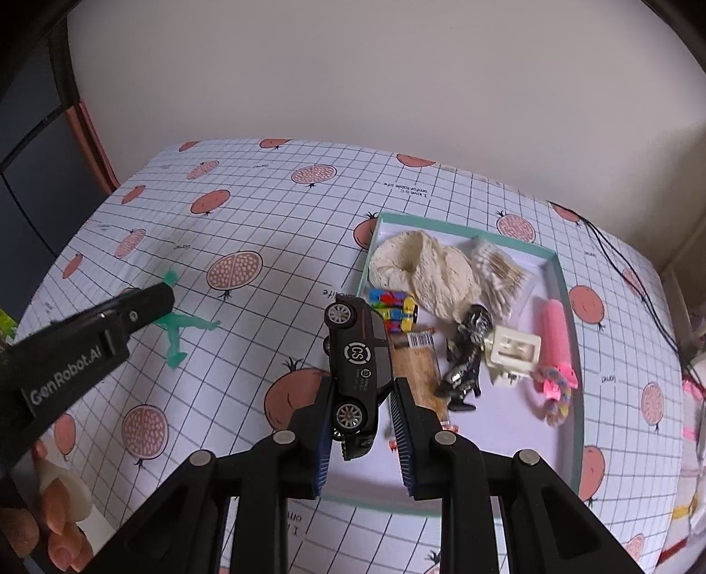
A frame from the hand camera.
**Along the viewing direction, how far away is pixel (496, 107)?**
36.7 centimeters.

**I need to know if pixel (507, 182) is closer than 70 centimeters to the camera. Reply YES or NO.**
YES.

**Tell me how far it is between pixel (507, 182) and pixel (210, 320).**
55.0 centimeters.

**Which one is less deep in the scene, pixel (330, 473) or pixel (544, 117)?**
Pixel (330, 473).

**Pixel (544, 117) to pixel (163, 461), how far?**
71.3 centimeters.

